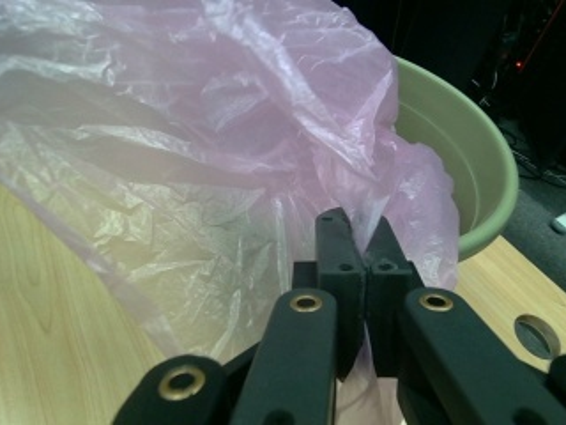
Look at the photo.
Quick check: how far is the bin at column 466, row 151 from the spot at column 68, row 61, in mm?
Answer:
243
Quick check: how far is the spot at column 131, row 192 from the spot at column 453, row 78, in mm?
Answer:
1587
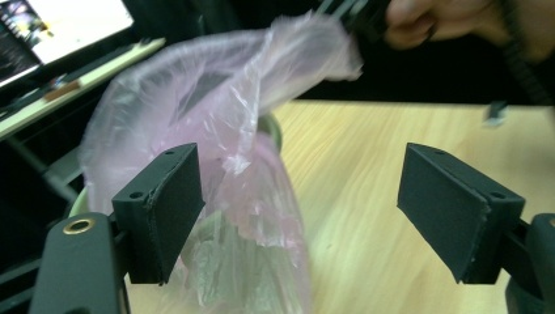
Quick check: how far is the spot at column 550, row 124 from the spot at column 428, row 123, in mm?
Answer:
160
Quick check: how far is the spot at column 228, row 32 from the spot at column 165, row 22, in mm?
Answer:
825
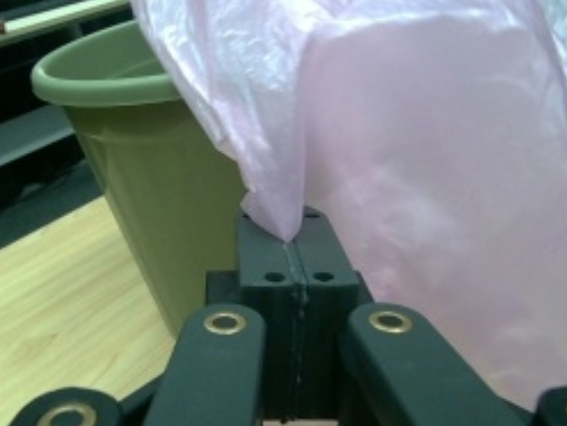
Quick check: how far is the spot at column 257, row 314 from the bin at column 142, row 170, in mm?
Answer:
183
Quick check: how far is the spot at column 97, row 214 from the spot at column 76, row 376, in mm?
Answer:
247
